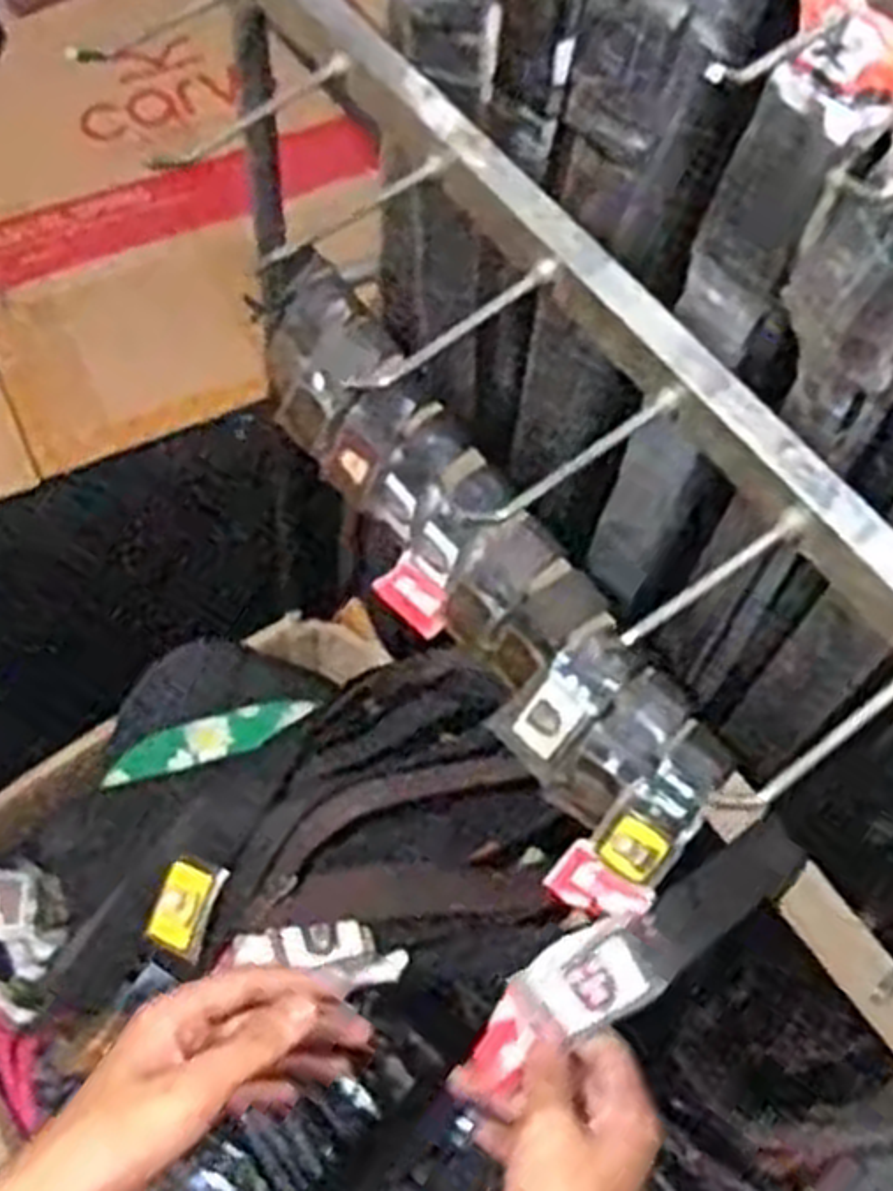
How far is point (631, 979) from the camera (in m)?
0.63
